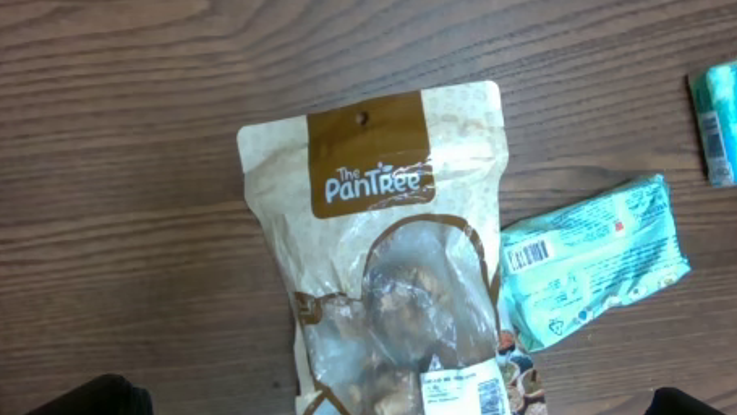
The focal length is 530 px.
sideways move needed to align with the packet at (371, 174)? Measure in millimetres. 12 millimetres to the left
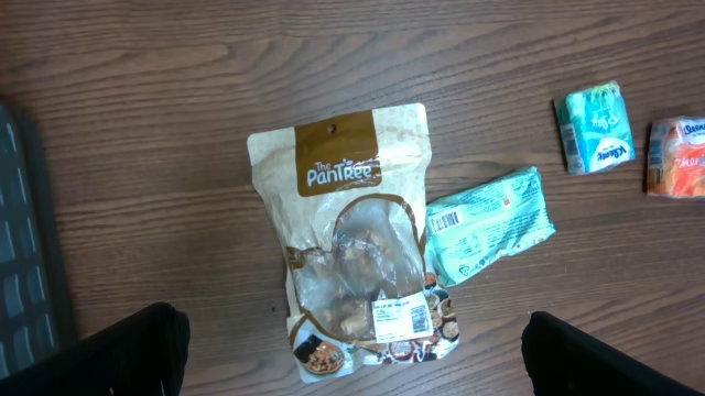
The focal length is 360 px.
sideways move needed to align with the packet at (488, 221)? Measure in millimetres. 121 millimetres to the right
